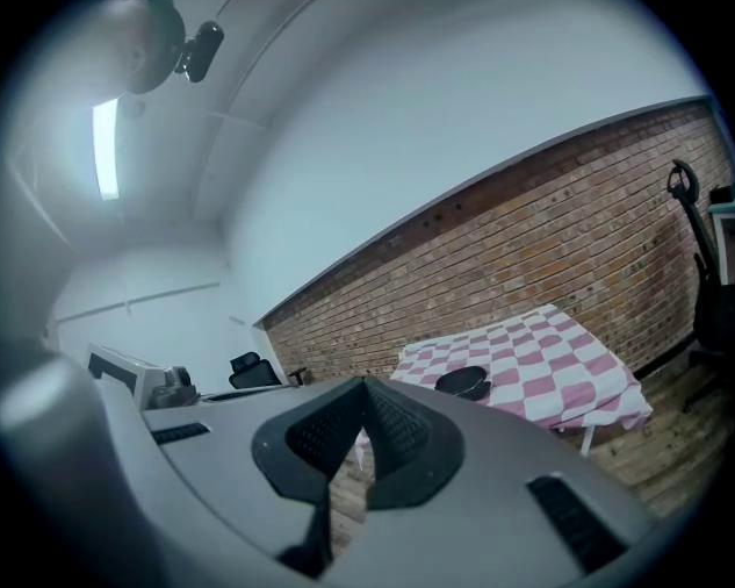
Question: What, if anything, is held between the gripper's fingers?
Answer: Nothing

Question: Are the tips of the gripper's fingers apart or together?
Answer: The fingertips are together, so the gripper looks closed.

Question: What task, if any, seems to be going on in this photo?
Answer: No clear task is under way; the empty gripper is just facing a room with a table in it.

Question: How much farther off is the spot at (309,357) than the spot at (466,381) (m)?
Answer: It's 1.25 metres farther away.

Question: Is the spot at (267,191) at less than 1 metre from the camera?
Answer: No

